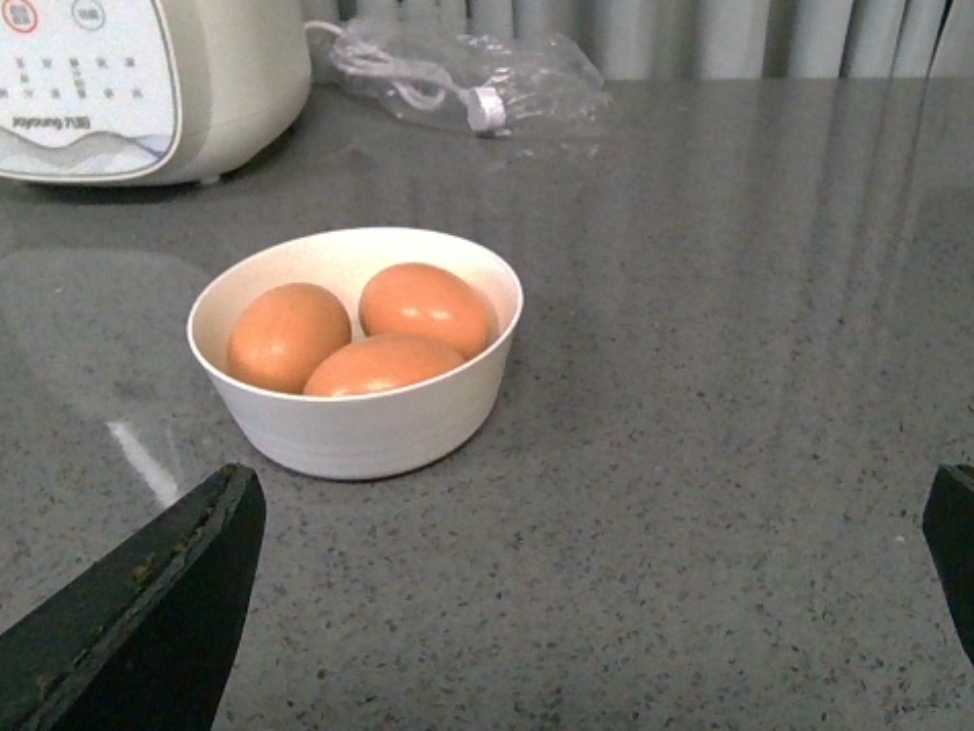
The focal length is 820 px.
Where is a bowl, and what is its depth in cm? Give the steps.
Pixel: (373, 437)
Endpoints: (193, 354), (508, 354)
Size in the image = 508 - 193 = 315 px
True size ≈ 10.3 cm
Distance from the camera = focal length * true size / size in the image = 820 * 10.3 / 315 = 26.8 cm
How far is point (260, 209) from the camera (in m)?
0.475
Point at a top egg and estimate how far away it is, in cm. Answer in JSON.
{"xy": [410, 299], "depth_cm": 30.2}
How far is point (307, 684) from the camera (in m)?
0.211
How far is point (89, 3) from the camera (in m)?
0.405
